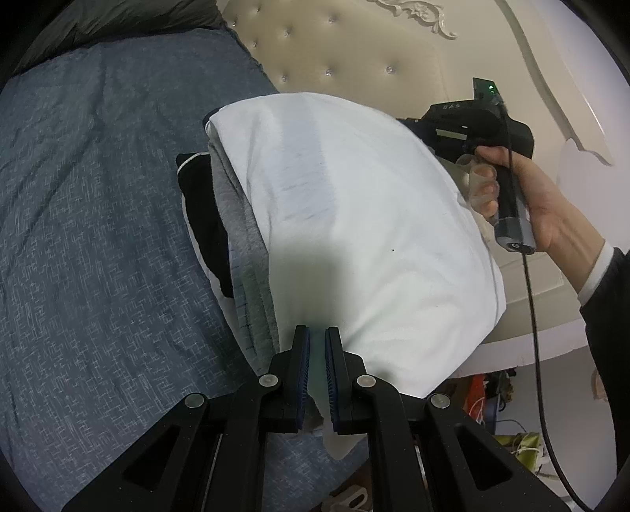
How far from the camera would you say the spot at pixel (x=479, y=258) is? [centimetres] 17.8
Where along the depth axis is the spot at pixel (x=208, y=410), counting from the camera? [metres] 0.063
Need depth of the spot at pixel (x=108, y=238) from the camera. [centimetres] 22.7
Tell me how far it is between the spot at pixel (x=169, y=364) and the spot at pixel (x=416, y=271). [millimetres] 271
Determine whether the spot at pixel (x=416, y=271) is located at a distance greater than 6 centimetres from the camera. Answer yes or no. Yes.
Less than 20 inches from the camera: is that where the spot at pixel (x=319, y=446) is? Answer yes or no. Yes.
